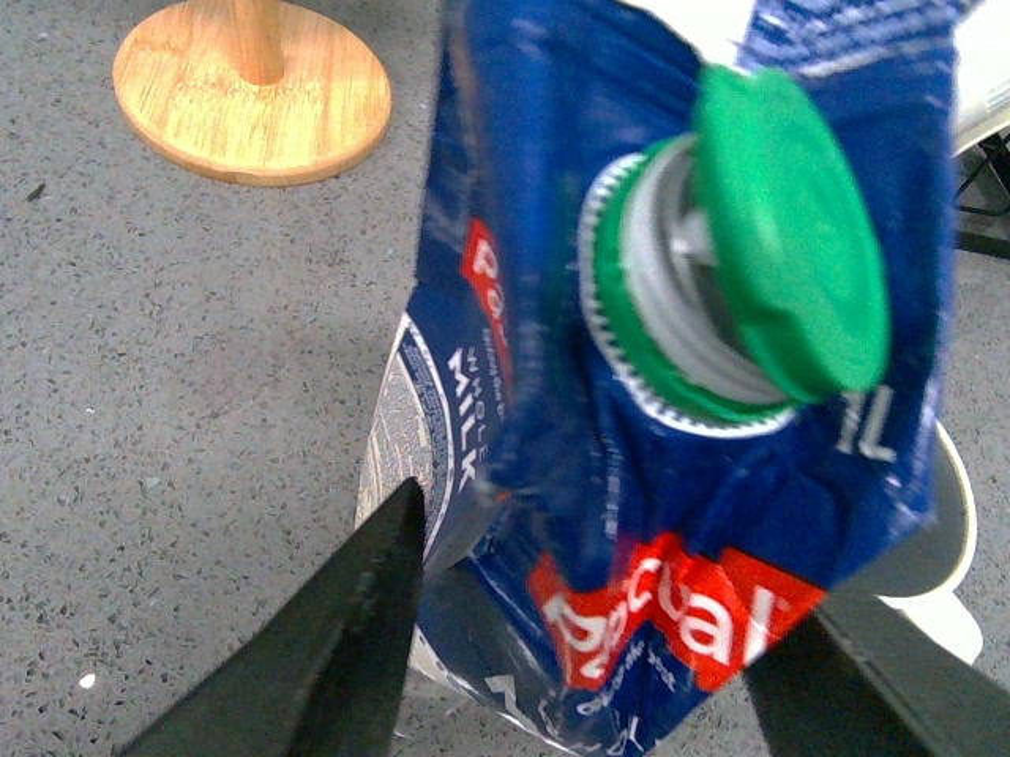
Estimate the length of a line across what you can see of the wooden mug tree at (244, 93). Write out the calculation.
Actual span ≈ 12.7 cm
Opposite edges: (115, 93), (389, 93)
Span in pixels = 389 - 115 = 274 px
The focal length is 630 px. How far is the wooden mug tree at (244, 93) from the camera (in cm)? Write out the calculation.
Depth = focal length × actual span / span in pixels = 630 × 12.7 / 274 = 29.2 cm
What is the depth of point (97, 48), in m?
0.309
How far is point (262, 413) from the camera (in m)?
0.237
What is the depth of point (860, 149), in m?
0.064
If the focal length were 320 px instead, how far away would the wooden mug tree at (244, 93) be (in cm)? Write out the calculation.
Depth = focal length × actual span / span in pixels = 320 × 12.7 / 274 = 14.8 cm
